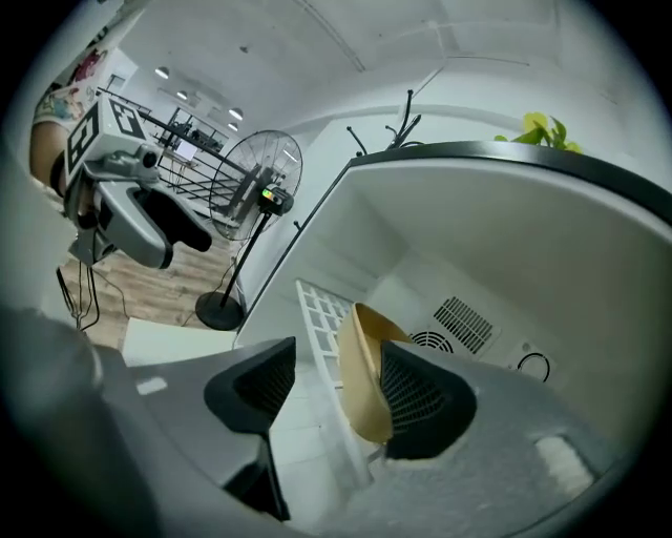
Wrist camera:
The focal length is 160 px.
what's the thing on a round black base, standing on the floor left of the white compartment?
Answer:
a black pedestal fan
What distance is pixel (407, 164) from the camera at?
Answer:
11.4 centimeters.
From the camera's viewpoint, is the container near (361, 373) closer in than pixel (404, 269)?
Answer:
Yes.
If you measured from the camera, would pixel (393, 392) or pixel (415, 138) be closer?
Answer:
Pixel (393, 392).
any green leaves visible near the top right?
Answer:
yes
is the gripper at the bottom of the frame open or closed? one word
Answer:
open
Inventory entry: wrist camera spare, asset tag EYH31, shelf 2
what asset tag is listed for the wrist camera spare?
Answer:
EYH31
